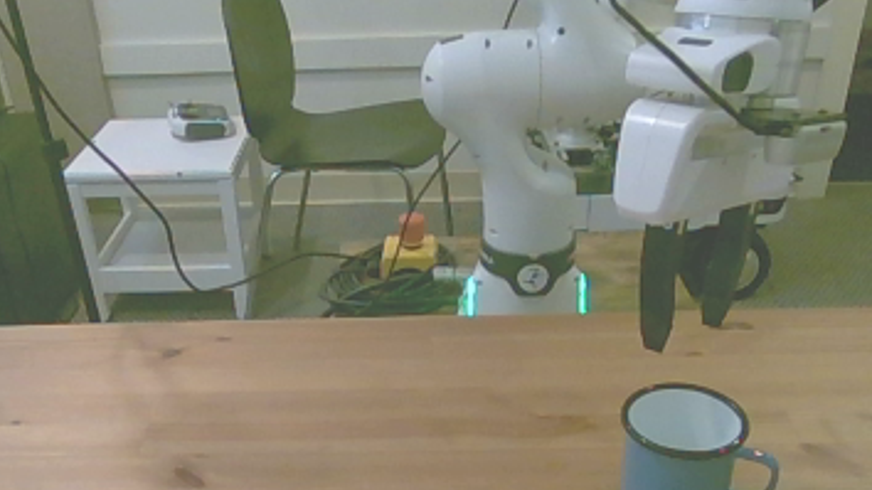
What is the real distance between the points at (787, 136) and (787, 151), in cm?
1.1
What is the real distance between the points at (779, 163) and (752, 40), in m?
0.134
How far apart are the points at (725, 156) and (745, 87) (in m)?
0.055
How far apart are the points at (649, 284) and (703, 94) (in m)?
0.138
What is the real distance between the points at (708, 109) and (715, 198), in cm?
7.8
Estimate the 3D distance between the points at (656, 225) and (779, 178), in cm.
13.9
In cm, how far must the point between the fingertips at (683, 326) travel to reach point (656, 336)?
4.8
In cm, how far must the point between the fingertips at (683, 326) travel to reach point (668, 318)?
5.1
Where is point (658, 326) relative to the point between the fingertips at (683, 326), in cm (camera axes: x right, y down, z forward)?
-3.0, 0.3, -4.1
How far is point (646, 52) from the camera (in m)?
0.608
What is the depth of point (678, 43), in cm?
61.4
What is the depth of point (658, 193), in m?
0.598
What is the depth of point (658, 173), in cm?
59.6
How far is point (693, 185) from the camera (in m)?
0.623
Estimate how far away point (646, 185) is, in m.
0.603
